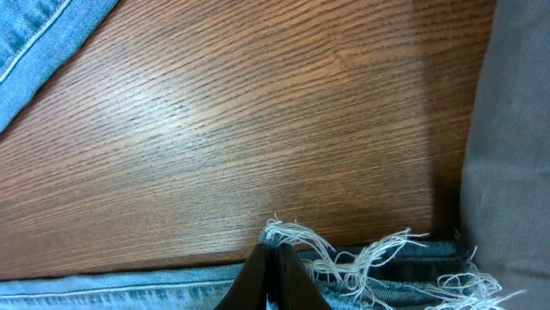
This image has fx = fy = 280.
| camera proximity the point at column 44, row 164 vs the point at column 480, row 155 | point at column 480, row 155 |
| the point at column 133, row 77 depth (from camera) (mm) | 154 |
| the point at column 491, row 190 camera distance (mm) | 103 |
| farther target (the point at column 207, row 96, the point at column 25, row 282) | point at column 25, row 282 |
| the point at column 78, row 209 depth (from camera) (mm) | 191 |
